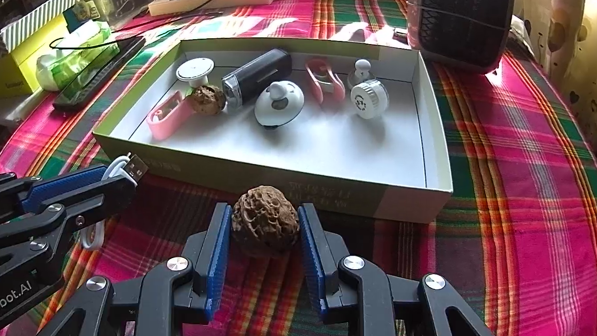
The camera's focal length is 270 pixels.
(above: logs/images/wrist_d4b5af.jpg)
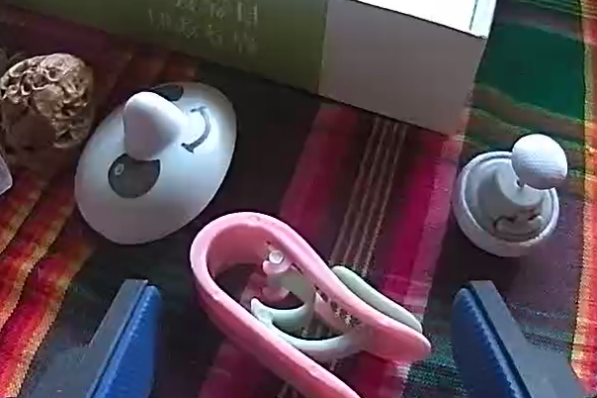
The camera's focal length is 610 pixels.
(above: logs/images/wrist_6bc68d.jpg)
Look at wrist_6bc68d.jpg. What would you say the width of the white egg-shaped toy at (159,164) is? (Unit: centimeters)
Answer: Approximately 4.2 centimeters.
